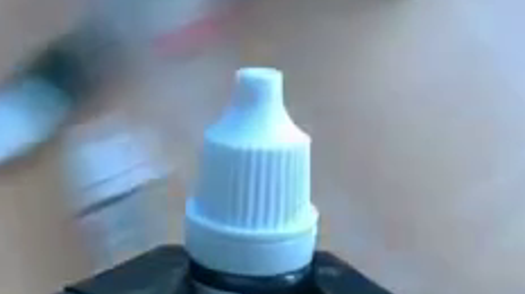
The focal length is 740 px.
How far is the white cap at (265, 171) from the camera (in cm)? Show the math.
Physical size ≈ 1.3 cm
Edge pixels: (200, 171), (308, 171)
Size in pixels = 308 − 200 = 108 px
Distance = focal length × physical size ÷ size in pixels = 740 × 1.3 ÷ 108 = 8.9 cm
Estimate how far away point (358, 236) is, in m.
0.221
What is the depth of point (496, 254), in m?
0.225
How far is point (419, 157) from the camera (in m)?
0.231
